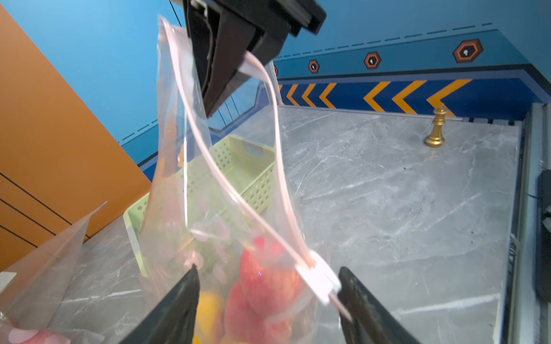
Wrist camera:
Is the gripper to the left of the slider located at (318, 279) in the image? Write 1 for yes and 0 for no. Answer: 1
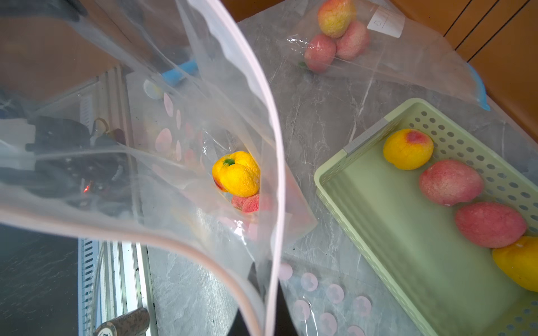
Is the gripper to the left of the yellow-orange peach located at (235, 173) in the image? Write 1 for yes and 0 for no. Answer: 0
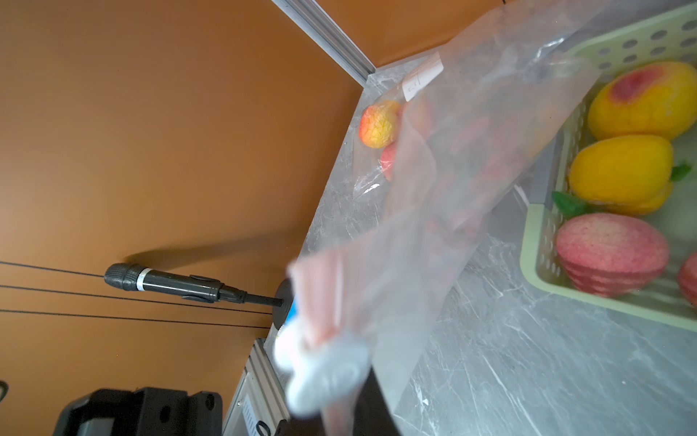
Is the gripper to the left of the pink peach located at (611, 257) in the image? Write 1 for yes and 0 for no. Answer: 1
